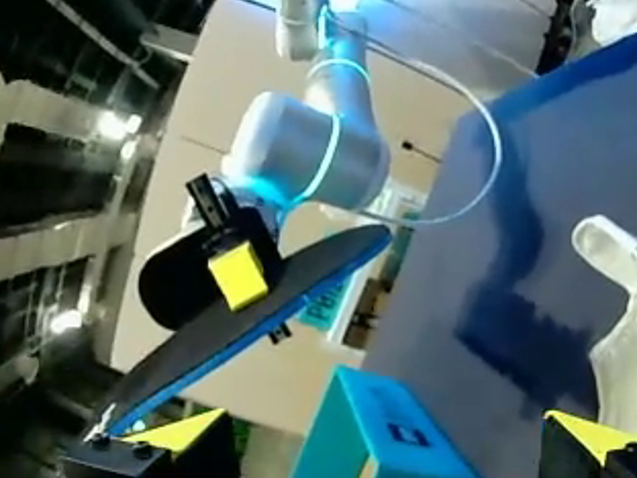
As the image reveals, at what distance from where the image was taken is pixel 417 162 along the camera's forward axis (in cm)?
221.9

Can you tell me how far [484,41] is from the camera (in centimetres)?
217.9

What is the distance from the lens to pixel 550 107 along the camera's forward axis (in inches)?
24.55

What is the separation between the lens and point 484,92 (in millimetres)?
2163

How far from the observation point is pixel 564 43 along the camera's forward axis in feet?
6.908

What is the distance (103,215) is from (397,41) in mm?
5976

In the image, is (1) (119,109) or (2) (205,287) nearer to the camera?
(2) (205,287)

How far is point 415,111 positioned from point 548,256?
183.3 cm

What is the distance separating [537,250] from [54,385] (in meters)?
8.168

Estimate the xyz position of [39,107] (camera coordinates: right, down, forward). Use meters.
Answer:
(-3.446, -1.584, 4.278)

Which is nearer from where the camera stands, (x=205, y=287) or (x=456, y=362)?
(x=205, y=287)

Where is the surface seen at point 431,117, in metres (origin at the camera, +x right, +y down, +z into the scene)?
(0.588, -0.654, 2.184)

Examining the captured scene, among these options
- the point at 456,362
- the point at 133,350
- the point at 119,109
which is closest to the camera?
the point at 456,362

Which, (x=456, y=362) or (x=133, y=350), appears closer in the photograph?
(x=456, y=362)

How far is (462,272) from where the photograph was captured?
73.6cm

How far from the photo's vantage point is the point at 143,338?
102.24 inches

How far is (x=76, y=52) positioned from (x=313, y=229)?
14.404ft

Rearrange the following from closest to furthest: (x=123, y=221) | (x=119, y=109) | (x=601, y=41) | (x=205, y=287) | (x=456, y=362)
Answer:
1. (x=205, y=287)
2. (x=456, y=362)
3. (x=601, y=41)
4. (x=119, y=109)
5. (x=123, y=221)

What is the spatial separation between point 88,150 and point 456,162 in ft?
20.354

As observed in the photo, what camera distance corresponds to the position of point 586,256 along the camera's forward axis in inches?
8.70

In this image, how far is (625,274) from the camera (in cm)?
21.5

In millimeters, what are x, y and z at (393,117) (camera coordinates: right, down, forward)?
(380, -644, 2194)

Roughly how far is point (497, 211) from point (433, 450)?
16.10 inches
